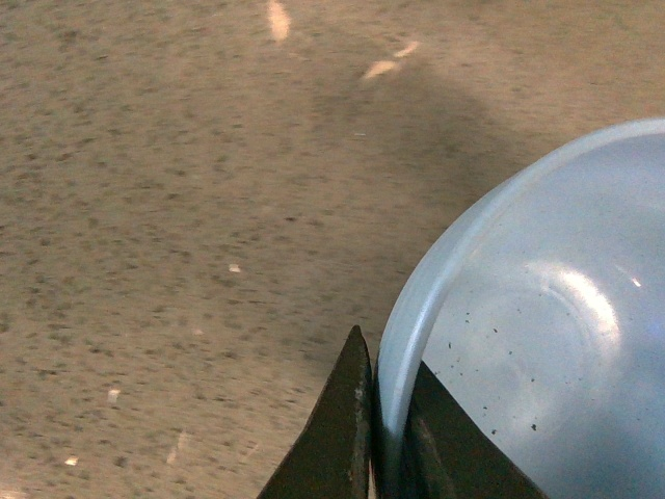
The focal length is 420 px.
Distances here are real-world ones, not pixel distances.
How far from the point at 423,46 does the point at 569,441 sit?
0.171 metres

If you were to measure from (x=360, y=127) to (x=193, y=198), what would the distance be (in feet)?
0.244

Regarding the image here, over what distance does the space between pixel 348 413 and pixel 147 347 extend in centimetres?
9.6

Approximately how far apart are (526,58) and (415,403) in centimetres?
20.2

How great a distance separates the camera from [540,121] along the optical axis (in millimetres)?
204

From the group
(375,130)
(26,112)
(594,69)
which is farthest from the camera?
(594,69)

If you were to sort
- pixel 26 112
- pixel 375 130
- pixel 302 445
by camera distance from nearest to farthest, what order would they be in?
pixel 302 445, pixel 26 112, pixel 375 130

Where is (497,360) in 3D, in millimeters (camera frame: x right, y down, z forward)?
(51, 32, 128)

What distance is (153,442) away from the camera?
0.136m

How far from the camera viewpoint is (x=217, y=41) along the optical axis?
163 mm

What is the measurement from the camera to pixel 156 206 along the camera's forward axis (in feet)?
0.482

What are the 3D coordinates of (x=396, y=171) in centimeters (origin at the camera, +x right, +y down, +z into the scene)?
(2.7, -3.6, 17.7)

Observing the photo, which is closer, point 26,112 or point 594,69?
point 26,112

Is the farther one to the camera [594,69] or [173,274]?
[594,69]

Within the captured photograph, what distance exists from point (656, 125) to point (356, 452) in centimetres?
8.1

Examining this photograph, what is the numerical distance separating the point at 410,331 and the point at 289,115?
121mm

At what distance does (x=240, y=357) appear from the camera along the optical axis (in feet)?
0.485

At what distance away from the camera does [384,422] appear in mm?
71

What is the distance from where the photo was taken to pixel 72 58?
0.147 metres

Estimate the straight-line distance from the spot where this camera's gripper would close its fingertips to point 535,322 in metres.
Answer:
0.063

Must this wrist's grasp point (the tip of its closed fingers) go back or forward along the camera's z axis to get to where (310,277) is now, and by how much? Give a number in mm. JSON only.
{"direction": "forward", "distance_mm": 58}

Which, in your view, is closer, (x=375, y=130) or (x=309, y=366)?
(x=309, y=366)

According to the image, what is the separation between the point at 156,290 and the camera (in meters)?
0.143

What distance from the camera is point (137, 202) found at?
14.5cm

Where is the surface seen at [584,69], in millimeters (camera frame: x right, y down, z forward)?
(134, -99, 218)

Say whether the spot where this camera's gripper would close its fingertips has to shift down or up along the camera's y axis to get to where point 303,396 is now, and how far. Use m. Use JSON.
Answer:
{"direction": "down", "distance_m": 0.030}

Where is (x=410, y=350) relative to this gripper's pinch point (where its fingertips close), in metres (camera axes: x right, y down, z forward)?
(0.005, -0.005, -0.031)
